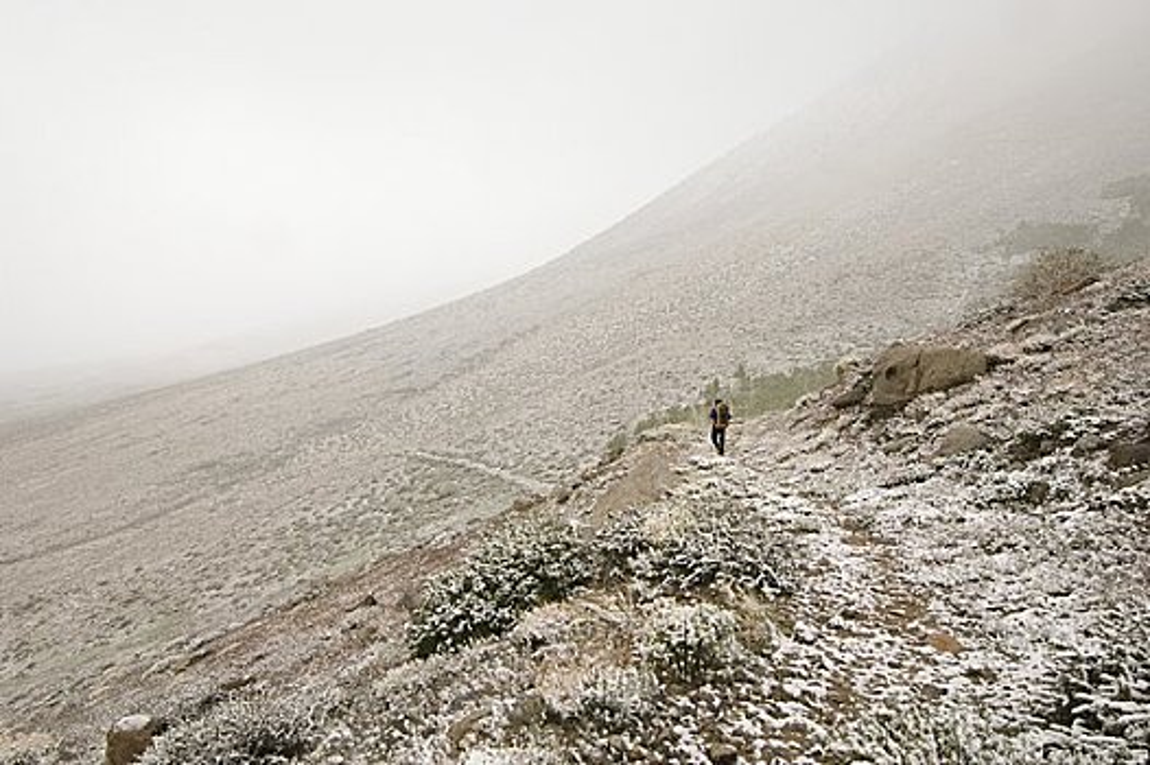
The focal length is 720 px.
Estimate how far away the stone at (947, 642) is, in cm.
722.3
